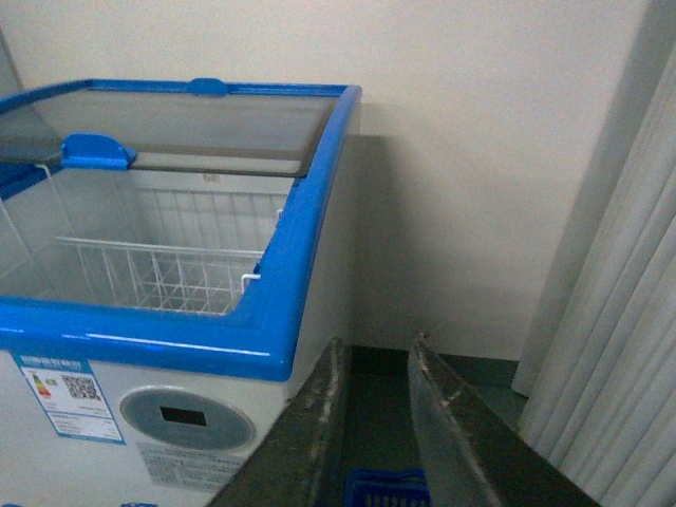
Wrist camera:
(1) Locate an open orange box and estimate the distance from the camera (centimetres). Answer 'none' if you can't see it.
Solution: none
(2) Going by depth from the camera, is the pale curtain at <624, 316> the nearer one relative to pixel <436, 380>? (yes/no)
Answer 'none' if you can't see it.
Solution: No
